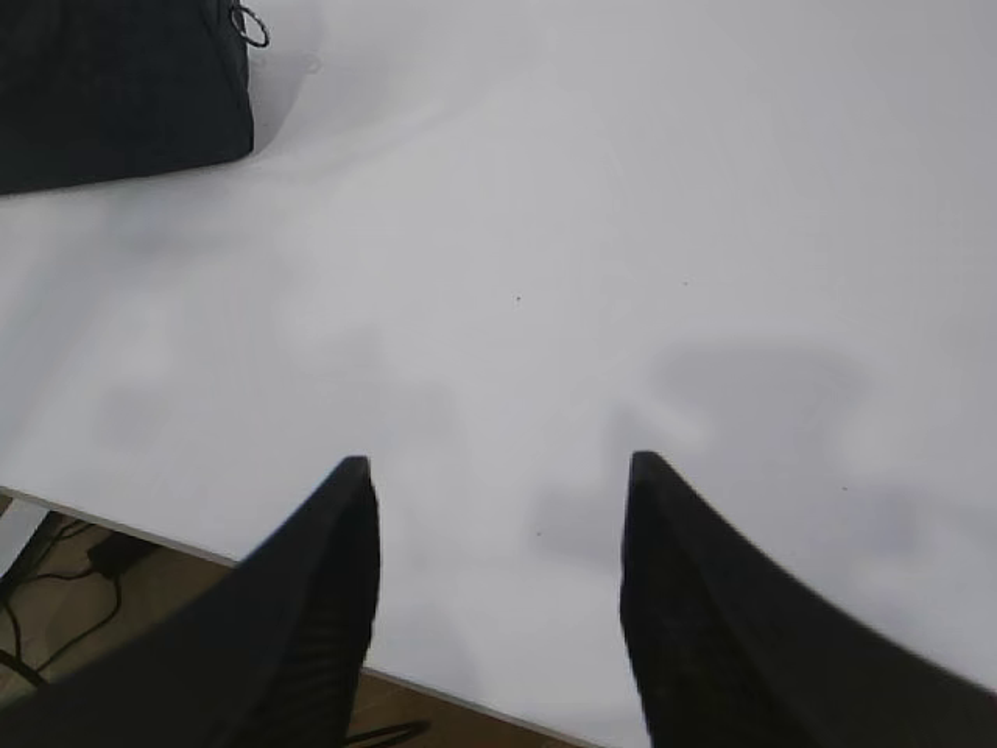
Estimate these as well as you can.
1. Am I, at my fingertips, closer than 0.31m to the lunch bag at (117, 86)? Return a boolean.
false
